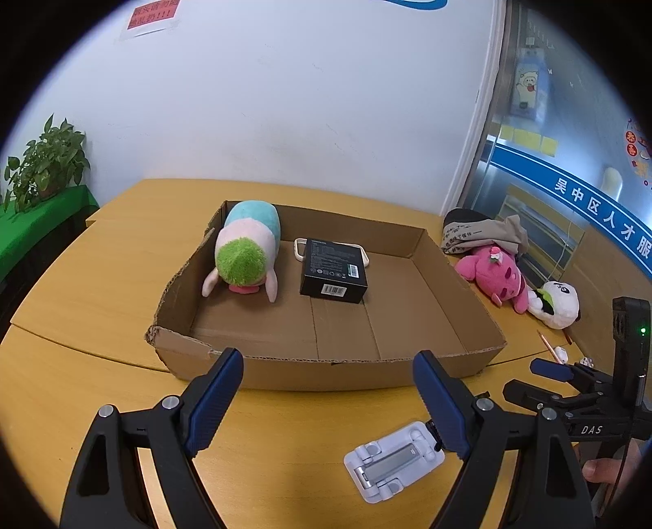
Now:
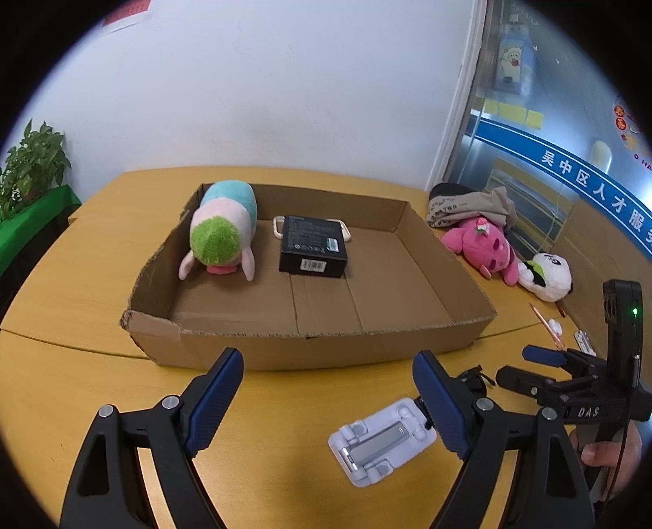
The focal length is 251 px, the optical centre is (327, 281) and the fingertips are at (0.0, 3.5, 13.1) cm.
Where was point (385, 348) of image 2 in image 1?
[402, 375]
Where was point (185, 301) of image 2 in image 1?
[207, 317]
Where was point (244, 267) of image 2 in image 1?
[268, 289]
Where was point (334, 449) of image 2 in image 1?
[349, 467]
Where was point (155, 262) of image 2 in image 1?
[180, 278]
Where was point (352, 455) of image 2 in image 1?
[366, 473]
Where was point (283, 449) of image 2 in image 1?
[300, 466]
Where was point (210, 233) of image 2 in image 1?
[237, 254]
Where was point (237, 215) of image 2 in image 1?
[264, 238]
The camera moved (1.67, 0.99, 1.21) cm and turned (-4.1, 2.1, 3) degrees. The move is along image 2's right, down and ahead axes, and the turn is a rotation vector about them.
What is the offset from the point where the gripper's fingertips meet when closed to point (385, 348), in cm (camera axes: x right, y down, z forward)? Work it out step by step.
Same point in image 1: (402, 375)
Lens distortion: too large to triangulate
Depth ≈ 25.4 cm
Right of the camera ≈ 6.2 cm
Down from the camera ≈ 7.1 cm
Offset = (right, down, depth) − fingertips = (6.2, 7.1, 25.4) − (0.0, 3.5, 13.1) = (6.2, 3.6, 12.3) cm
Between the fingers? no
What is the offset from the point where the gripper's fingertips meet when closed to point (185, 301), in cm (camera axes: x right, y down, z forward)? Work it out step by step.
Same point in image 1: (207, 317)
Lens distortion: too large to triangulate
Depth ≈ 29.0 cm
Right of the camera ≈ -18.6 cm
Down from the camera ≈ 2.5 cm
Offset = (right, down, depth) − fingertips = (-18.6, 2.5, 29.0) − (0.0, 3.5, 13.1) = (-18.6, -1.0, 15.9) cm
Between the fingers? no
